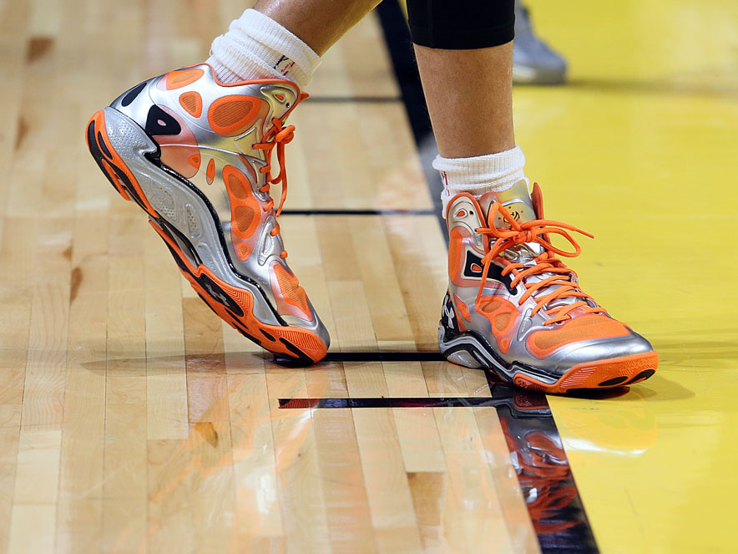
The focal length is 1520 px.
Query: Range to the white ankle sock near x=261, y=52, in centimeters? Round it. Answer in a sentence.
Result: The white ankle sock near x=261, y=52 is at a depth of 137 centimeters.
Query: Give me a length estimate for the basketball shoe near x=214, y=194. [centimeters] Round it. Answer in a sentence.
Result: At full length, the basketball shoe near x=214, y=194 measures close to 29 centimeters.
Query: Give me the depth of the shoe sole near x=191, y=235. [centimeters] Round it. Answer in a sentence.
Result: In this image, the depth of the shoe sole near x=191, y=235 is roughly 140 centimeters.
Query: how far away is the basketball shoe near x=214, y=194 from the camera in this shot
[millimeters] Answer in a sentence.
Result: The basketball shoe near x=214, y=194 is at a depth of 1396 millimeters.
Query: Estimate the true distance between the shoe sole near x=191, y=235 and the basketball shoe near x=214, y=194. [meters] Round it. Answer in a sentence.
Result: The basketball shoe near x=214, y=194 lies at a distance from the shoe sole near x=191, y=235 of about 0.04 meters.
